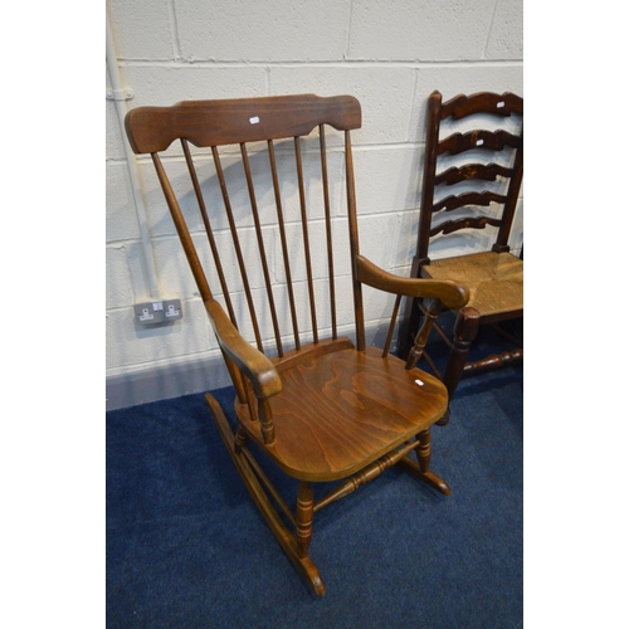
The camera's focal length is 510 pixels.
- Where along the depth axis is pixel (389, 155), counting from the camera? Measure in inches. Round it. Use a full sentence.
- In this image, the depth of pixel (389, 155) is roughly 59 inches.
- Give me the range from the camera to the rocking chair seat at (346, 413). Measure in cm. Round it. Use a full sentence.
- Seen from the camera, the rocking chair seat at (346, 413) lies at a depth of 118 centimeters.
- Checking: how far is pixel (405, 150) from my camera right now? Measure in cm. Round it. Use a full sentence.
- Pixel (405, 150) lies at roughly 150 centimeters from the camera.
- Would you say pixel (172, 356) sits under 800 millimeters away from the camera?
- nope
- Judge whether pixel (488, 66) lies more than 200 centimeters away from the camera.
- nope
